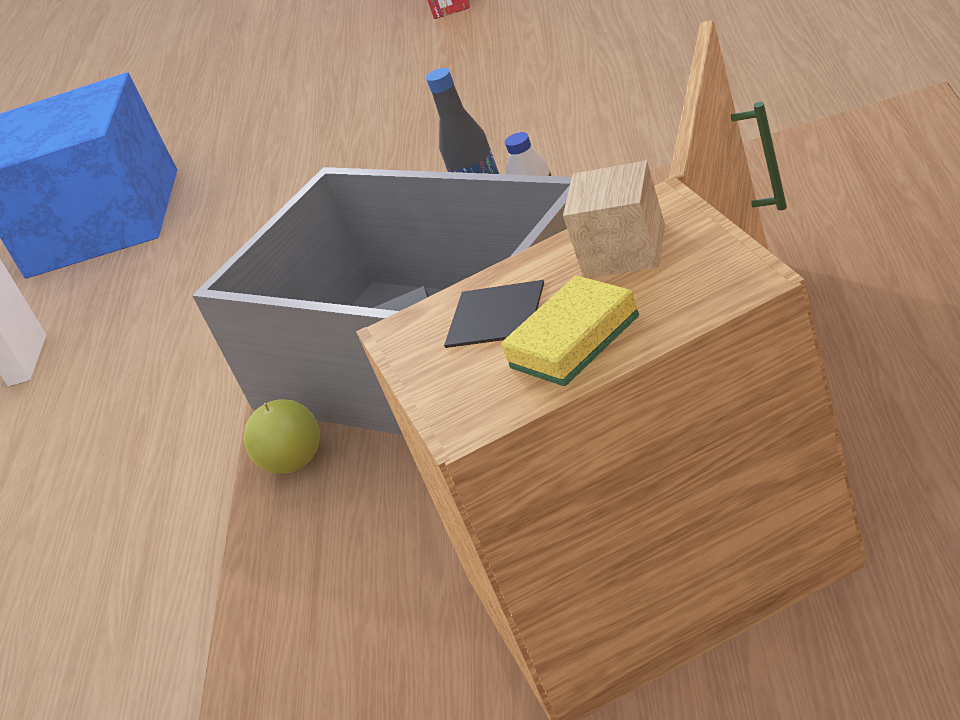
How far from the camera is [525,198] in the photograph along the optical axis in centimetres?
160.4

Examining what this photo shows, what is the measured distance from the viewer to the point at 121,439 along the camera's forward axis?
2.931 metres

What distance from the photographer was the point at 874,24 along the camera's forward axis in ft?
10.878

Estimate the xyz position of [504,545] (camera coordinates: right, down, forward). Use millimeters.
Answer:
(18, 139, 1079)

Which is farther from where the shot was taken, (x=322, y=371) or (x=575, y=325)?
(x=322, y=371)

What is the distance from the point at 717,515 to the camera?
3.747 feet

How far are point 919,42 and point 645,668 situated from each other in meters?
2.361

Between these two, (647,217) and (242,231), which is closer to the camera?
(647,217)

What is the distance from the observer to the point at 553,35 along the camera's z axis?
381.9cm

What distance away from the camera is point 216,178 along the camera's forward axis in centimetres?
377.3

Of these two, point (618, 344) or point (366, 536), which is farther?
point (366, 536)

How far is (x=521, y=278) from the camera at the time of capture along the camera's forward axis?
1.185 meters

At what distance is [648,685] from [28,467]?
2.053 meters

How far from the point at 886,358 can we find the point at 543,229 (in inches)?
14.54

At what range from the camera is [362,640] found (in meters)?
1.351

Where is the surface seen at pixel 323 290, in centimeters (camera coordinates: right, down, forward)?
(-19.3, -8.6, 177.9)

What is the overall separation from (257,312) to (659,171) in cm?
58.2
